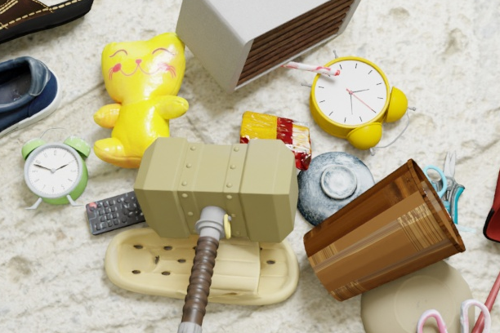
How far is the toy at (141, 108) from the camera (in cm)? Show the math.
Opposite edges: (137, 41), (137, 167)
Actual size across the line of sight ≈ 17.5 cm
Size in pixels = 167 - 41 = 126 px
Focal length ≈ 750 px
Depth = focal length · actual size / size in pixels = 750 · 17.5 / 126 = 104.2 cm
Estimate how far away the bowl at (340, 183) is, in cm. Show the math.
Opposite edges: (297, 210), (364, 163)
Actual size across the line of sight ≈ 11.0 cm
Size in pixels = √((364 - 297)² + (210 - 163)²) = 82 px
Depth = focal length · actual size / size in pixels = 750 · 11.0 / 82 = 100.6 cm
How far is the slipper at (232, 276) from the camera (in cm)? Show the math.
Opposite edges: (104, 257), (298, 277)
Actual size across the line of sight ≈ 25.6 cm
Size in pixels = √((298 - 104)² + (277 - 257)²) = 195 px
Depth = focal length · actual size / size in pixels = 750 · 25.6 / 195 = 98.5 cm
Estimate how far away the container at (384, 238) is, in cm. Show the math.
Opposite edges: (315, 274), (442, 202)
Actual size across the line of sight ≈ 18.5 cm
Size in pixels = √((442 - 315)² + (274 - 202)²) = 146 px
Depth = focal length · actual size / size in pixels = 750 · 18.5 / 146 = 95.0 cm
